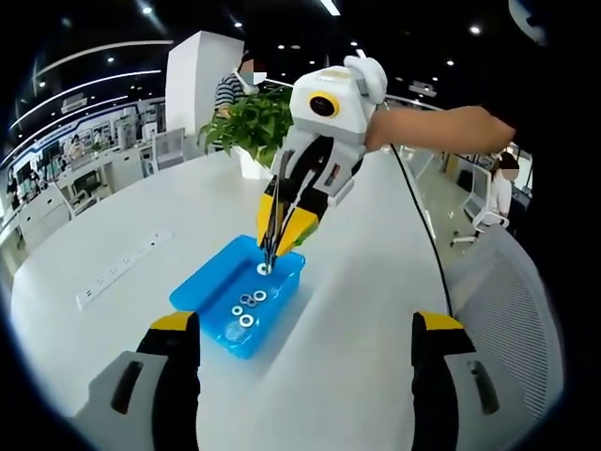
dist the tweezers at (273, 216) to pixel (318, 228)? Measure in mm. A rough figure will do.
284
Which is the more faraway one, the tweezers at (273, 216) or pixel (227, 146)?
pixel (227, 146)
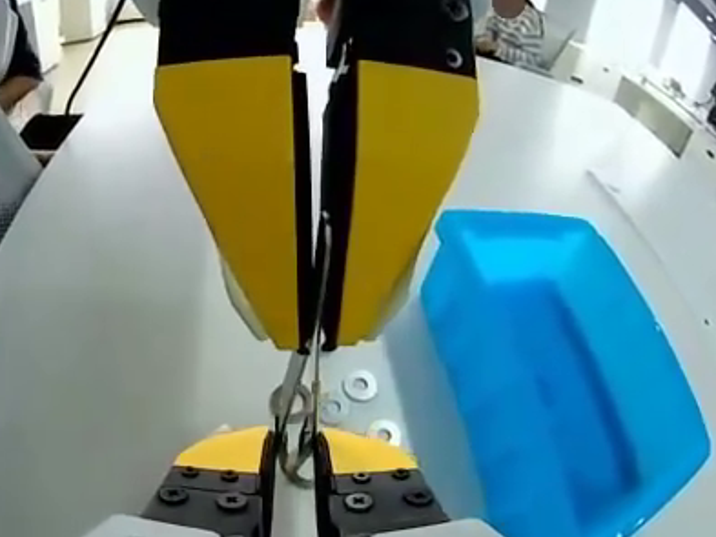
dist the container at (552, 379) to pixel (10, 437)? Measure in mm. A rough figure will do.
274
Which is the more faraway one, pixel (168, 173) or the container at (552, 379)?
pixel (168, 173)
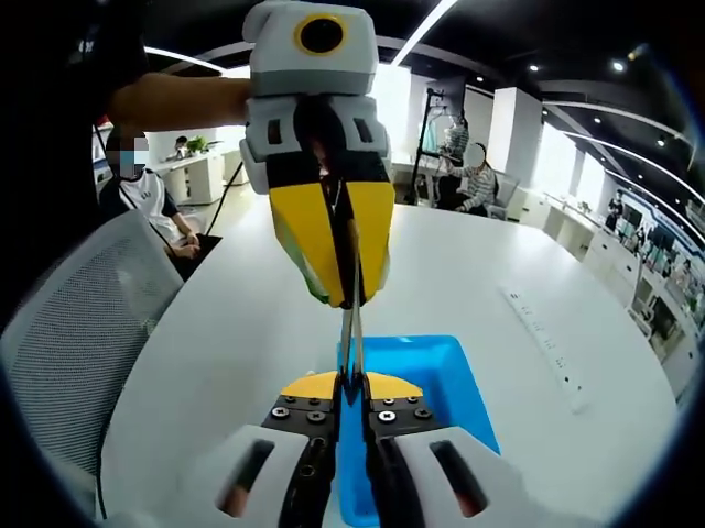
dist pixel (269, 340) to pixel (320, 260)? Measure in mm. A rough figure will do.
218
Which is the more faraway one, pixel (552, 301) or pixel (472, 184)?
pixel (472, 184)
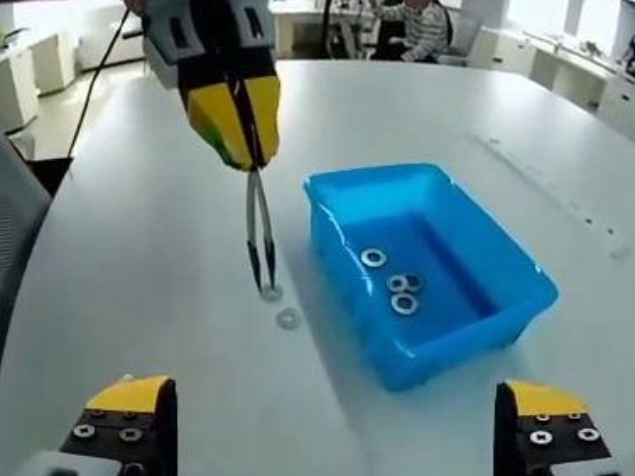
dist the loose washer at (286, 318) to pixel (423, 32)? Measure in mm. A rough figure will do.
2265
Which is the more faraway one, pixel (627, 124) or the loose washer at (286, 318)?
pixel (627, 124)
